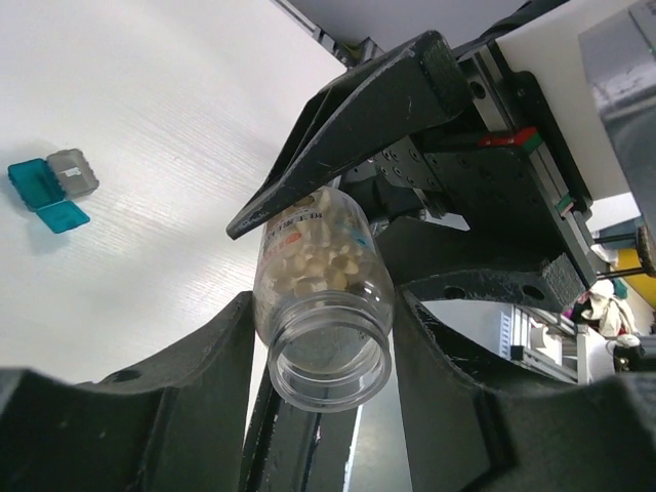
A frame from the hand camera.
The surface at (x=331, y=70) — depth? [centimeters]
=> 61.7 cm
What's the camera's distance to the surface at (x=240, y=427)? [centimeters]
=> 10.2 cm
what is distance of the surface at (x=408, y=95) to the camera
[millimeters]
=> 115 mm
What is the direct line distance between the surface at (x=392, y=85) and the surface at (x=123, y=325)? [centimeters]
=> 35.3 cm
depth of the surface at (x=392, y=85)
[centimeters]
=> 11.6 cm
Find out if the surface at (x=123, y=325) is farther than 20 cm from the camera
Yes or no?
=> yes
